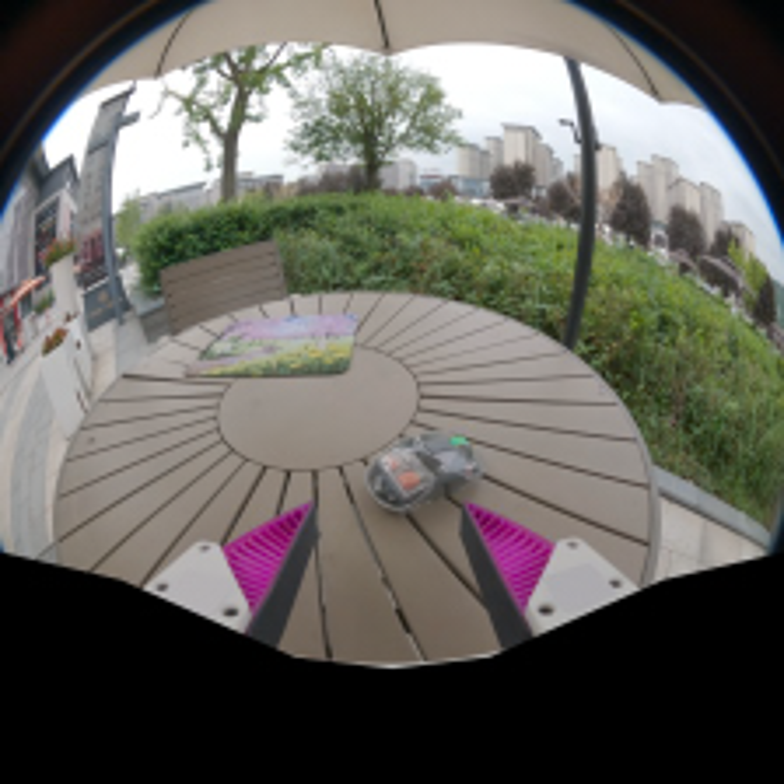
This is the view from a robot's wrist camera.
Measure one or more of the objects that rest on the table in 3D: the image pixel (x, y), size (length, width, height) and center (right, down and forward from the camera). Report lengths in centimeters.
- clear plastic container: [418, 470]; [9.0, 5.6, 2.3]; [2.5, 6.7, 25.3] cm

